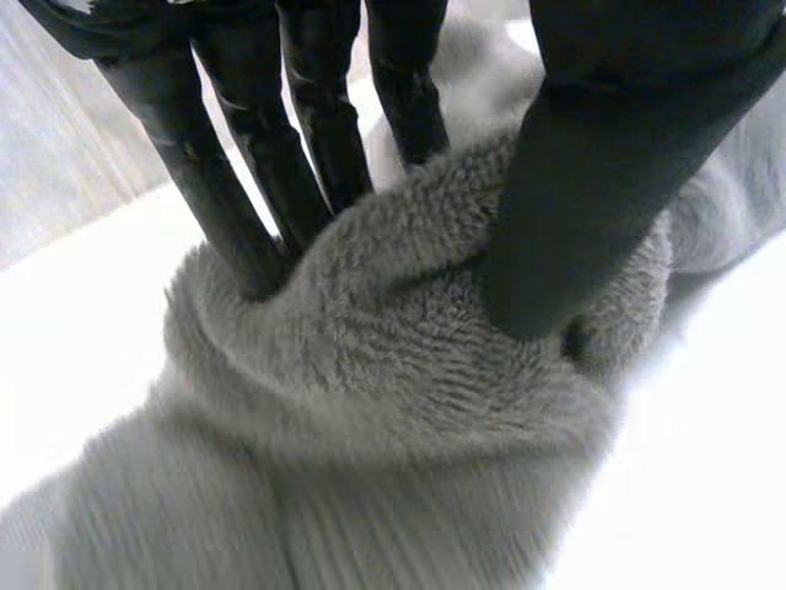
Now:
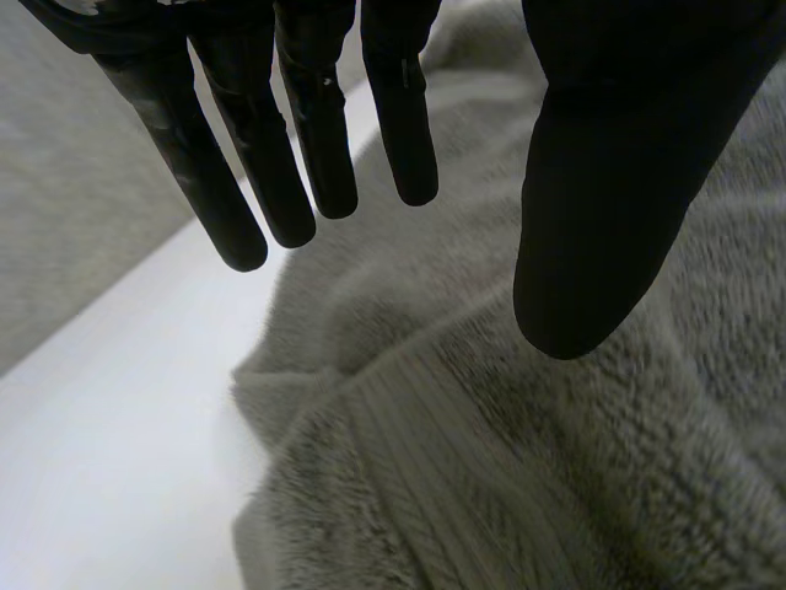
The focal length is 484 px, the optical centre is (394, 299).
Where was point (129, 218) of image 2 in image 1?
[70, 199]
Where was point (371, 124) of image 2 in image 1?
hidden
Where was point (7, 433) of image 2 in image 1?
out of view
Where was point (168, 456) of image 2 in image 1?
[23, 401]
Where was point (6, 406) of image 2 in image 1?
out of view
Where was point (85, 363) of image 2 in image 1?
out of view
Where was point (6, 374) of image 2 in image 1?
out of view
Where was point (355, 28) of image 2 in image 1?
hidden
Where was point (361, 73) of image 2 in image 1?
hidden
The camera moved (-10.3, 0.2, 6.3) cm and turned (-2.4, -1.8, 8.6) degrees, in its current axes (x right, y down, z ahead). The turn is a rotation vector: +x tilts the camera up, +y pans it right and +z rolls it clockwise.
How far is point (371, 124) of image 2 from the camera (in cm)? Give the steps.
Match in image 1: hidden, so can't triangulate
Depth ≈ 53.6 cm
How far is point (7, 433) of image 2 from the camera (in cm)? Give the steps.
Match in image 1: out of view, so can't triangulate
Depth ≈ 39.1 cm
